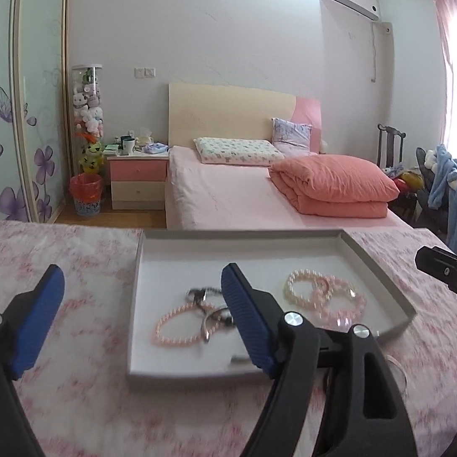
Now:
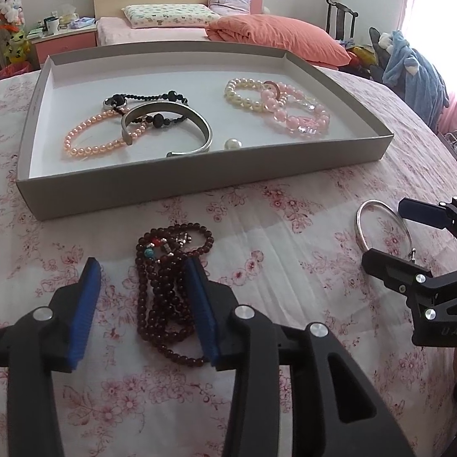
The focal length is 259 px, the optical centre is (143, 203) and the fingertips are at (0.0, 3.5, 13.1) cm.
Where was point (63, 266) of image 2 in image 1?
[147, 425]
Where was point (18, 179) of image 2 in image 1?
[129, 370]
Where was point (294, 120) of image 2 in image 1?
[335, 315]
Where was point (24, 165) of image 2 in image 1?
[128, 356]
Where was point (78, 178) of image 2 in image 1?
[169, 380]
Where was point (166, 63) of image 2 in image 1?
[240, 249]
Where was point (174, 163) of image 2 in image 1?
[236, 376]
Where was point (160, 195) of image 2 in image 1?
[222, 388]
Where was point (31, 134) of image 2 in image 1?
[131, 322]
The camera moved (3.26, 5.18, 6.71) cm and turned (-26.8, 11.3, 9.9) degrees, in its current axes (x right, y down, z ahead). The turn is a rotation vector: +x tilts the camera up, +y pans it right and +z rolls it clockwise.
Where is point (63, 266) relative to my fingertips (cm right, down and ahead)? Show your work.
Match in image 1: (147, 425)
Lens distortion: too large to triangulate
Depth ≈ 12.8 cm
Right of the camera ≈ -4.2 cm
Down from the camera ≈ 3.3 cm
Offset = (right, down, depth) - fingertips = (-4.2, 3.3, 12.8) - (0.0, 3.5, 13.1) = (-4.2, -0.2, -0.3) cm
Between the fingers? maybe
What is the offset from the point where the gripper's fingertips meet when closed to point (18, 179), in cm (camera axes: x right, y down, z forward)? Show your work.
Match in image 1: (129, 370)
Lens distortion: too large to triangulate
Depth ≈ 12.1 cm
Right of the camera ≈ -6.4 cm
Down from the camera ≈ -1.2 cm
Offset = (right, down, depth) - fingertips = (-6.4, -1.2, 12.1) - (0.0, 3.5, 13.1) = (-6.4, -4.7, -1.0) cm
Between the fingers? no
